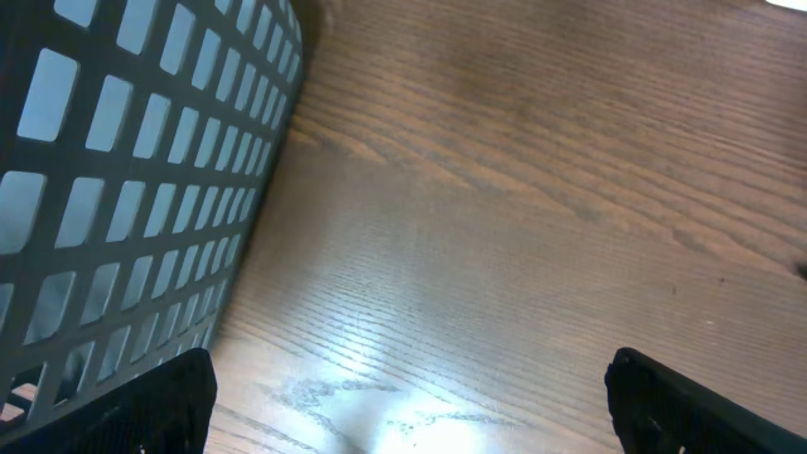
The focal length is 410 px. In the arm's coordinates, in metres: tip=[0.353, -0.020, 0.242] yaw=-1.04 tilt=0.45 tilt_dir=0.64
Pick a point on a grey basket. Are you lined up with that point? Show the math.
Grey basket: pixel (149, 83)
Going straight down, the gripper lands at: (420, 266)
Error right in the picture ≈ -0.104 m
Error up in the picture ≈ 0.088 m
Picture right, in the arm's axes = (cos(yaw), sin(yaw)) = (cos(-1.04), sin(-1.04)) = (0.506, -0.862)
Picture up, in the arm's axes = (-sin(yaw), cos(yaw)) = (0.862, 0.506)
Move = error right * picture right + error up * picture up = -0.104 * (0.506, -0.862) + 0.088 * (0.862, 0.506) = (0.023, 0.134) m
New position = tip + move = (0.353, -0.020) + (0.023, 0.134) = (0.376, 0.114) m
Length of the move = sqrt(0.023^2 + 0.134^2) = 0.136 m
Lined up (within 0.02 m)? 0.136 >= 0.02, so no
